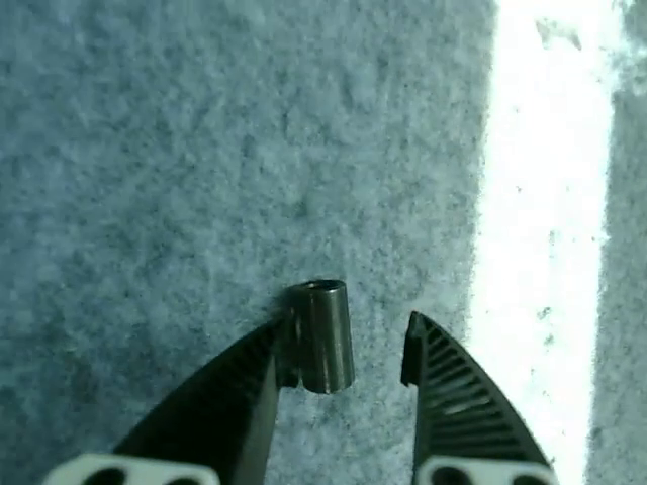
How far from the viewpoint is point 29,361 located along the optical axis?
5.00 inches

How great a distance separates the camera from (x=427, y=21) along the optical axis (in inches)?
6.55

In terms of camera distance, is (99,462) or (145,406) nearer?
(99,462)

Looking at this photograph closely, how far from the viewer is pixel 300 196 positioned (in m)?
0.15

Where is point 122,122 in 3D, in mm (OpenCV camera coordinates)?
(-61, -34, 131)

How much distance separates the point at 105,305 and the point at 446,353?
9.7 cm

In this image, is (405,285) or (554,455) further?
(554,455)

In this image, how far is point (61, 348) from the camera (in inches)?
5.11

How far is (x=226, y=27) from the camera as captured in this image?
13.9 centimetres

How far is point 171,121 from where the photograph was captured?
0.445 feet

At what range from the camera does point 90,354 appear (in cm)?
13.3

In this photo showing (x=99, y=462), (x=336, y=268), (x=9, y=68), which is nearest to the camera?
(x=99, y=462)

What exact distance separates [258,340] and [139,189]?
59 millimetres

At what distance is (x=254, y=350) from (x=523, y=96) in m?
0.15

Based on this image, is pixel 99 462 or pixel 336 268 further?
pixel 336 268

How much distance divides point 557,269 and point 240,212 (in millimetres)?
143

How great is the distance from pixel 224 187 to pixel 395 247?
0.07 m

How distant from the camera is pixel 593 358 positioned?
21.7cm

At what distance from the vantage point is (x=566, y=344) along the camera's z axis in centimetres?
20.9

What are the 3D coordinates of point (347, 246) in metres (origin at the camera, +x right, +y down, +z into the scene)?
(0.004, 0.001, 0.162)

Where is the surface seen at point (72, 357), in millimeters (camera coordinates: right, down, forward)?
(-75, 33, 131)

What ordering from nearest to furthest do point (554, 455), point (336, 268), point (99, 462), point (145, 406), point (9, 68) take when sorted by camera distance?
point (99, 462) → point (9, 68) → point (145, 406) → point (336, 268) → point (554, 455)

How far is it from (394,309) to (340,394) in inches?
1.45
